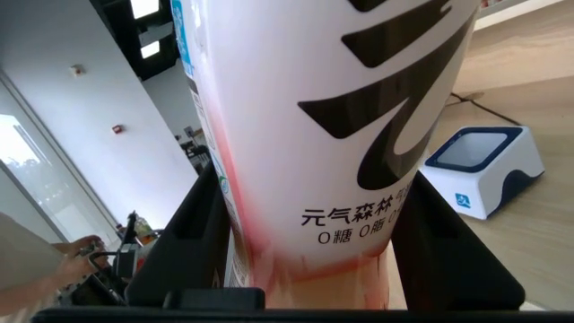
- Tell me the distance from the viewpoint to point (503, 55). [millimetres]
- I'd say 628 millimetres.
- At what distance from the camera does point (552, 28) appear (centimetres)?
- Roughly 53.4 centimetres.
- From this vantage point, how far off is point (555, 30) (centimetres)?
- Somewhere near 53.2 centimetres.
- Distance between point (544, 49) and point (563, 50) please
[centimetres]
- Roughly 2.8 centimetres in a straight line.
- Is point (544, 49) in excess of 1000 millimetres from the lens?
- no
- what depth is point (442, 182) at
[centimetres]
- Estimated at 39.1 centimetres.
